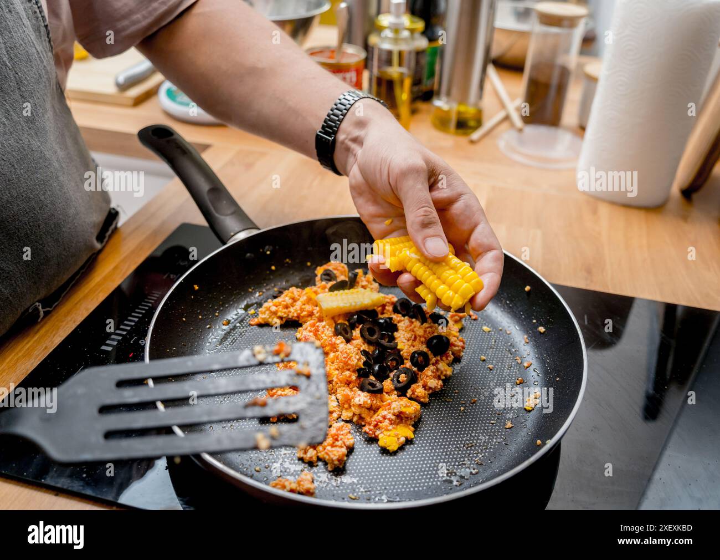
please estimate depth for the black wristwatch
A rough figure will do.
0.52 m

please estimate depth for the frying pan at (451, 413)
A rough figure will do.
0.44 m

please estimate depth for the pan handle
A rough figure will do.
0.54 m

please estimate depth for the point at (103, 15)
A rough figure will do.
0.51 m

please estimate depth for the point at (575, 220)
A rough figure will do.
0.62 m

please estimate depth for the point at (50, 200)
A rough figure will do.
0.46 m

distance from camera to the point at (644, 361)? A rough figure will do.
0.48 m

The frying pan at (451, 413) is how far from the black wristwatch at (334, 125)? A rough figure will do.
0.22 m

